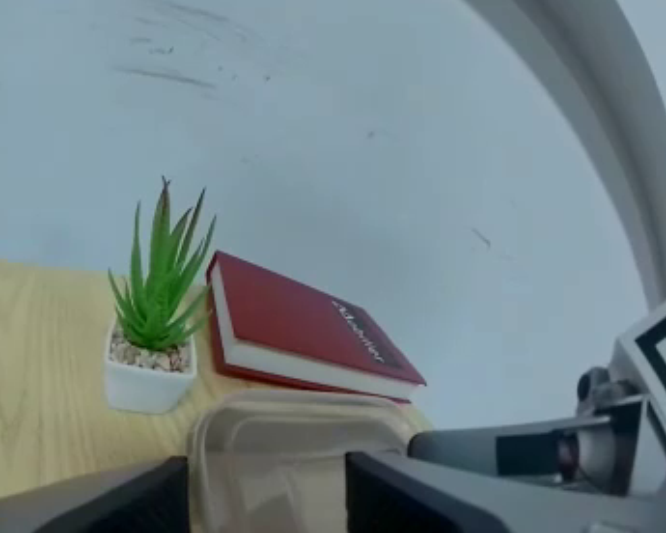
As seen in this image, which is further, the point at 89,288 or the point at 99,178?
the point at 99,178

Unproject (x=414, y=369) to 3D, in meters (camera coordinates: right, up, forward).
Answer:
(0.099, -0.119, 0.336)

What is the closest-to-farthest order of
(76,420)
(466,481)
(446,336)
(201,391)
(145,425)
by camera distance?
(466,481) → (76,420) → (145,425) → (201,391) → (446,336)

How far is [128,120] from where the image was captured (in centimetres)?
32.7

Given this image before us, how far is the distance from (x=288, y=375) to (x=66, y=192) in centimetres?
42.7

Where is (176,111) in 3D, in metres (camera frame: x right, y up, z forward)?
(-0.204, 0.225, 0.347)

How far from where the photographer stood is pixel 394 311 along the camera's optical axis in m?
0.57

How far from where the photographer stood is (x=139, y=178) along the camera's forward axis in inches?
14.06

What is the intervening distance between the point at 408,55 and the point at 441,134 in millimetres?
136

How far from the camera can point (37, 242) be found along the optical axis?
12.60 inches

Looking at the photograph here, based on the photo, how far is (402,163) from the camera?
18.91 inches

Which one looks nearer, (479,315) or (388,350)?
(388,350)

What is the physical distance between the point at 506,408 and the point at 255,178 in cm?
97.7

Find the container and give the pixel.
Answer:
[286, 466]

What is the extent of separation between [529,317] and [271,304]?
2.432 ft

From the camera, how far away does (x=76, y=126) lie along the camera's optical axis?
29.9 centimetres

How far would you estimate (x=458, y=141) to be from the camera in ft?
1.63

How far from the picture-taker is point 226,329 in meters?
0.21
